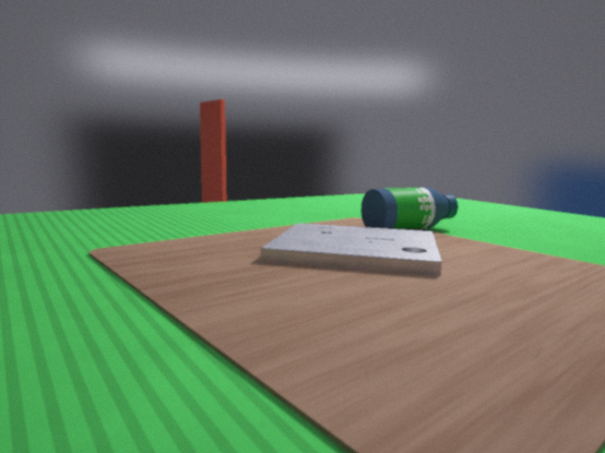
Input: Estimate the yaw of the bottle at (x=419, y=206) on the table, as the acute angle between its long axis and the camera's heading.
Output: 63 degrees
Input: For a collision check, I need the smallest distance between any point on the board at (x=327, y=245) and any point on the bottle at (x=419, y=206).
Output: 1.6 cm
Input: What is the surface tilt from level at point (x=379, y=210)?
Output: 90 degrees
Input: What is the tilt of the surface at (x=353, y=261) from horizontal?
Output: 89 degrees
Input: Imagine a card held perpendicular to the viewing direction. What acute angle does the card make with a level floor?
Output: 79 degrees
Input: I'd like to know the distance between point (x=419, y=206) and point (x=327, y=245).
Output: 16.0 cm
